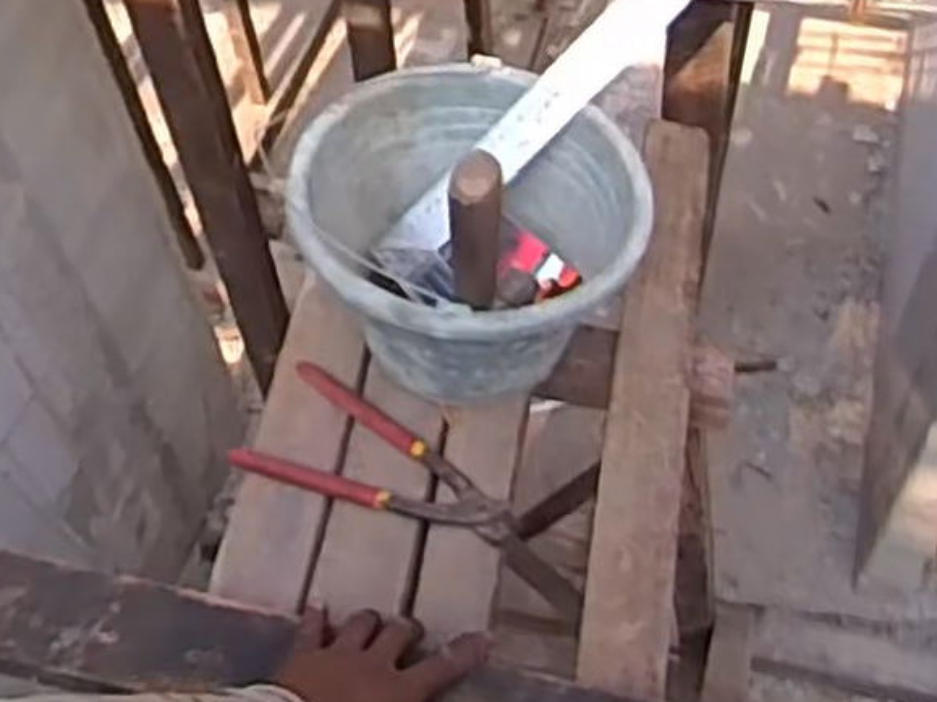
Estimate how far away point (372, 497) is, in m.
0.841
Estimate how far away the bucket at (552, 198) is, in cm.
84.0
